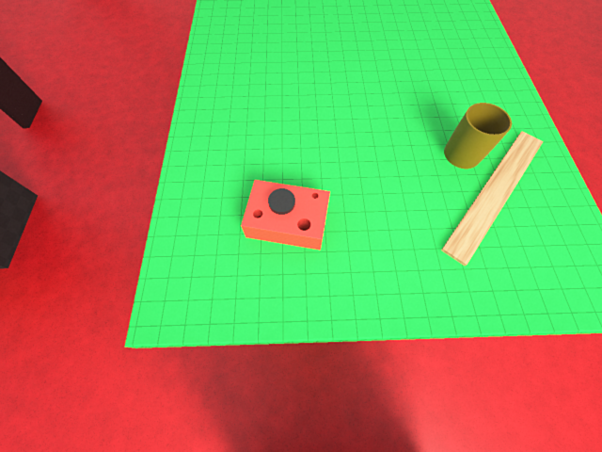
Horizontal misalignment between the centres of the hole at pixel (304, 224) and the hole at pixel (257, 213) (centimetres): 6 centimetres
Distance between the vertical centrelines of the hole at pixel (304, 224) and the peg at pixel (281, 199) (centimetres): 4 centimetres
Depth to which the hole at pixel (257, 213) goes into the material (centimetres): 2 centimetres
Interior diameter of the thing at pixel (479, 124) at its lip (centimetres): 5 centimetres
